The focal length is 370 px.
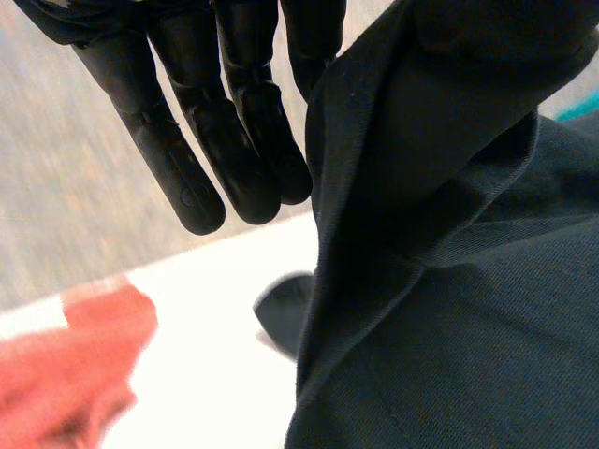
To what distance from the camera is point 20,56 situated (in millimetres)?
559

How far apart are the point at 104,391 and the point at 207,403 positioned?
0.321ft

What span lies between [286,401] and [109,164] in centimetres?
53.1

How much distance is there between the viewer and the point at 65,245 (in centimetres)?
64.6

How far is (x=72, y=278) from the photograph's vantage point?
666mm

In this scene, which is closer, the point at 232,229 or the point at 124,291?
the point at 124,291

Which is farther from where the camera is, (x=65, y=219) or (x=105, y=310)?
(x=65, y=219)

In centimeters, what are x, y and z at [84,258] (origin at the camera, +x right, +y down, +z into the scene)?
(-39.3, 5.7, 66.5)

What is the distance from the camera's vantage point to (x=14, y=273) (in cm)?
62.3

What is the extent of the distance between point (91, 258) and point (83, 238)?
0.130 ft

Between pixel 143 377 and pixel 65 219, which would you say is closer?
pixel 143 377

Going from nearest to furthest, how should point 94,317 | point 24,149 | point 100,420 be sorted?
point 100,420
point 94,317
point 24,149

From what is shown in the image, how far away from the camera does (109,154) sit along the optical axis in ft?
2.080

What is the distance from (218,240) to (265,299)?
0.386 metres

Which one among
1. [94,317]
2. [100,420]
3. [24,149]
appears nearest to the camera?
[100,420]

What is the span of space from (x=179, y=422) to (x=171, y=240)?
0.463 m

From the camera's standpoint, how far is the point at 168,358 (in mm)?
382

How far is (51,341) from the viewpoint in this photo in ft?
1.148

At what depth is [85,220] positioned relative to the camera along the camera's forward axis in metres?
0.649

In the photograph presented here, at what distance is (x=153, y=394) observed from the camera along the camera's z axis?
335 mm

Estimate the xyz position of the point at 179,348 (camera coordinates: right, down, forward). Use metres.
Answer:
(-0.132, 0.132, 0.399)

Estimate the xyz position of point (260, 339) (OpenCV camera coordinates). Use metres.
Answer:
(-0.042, 0.118, 0.387)
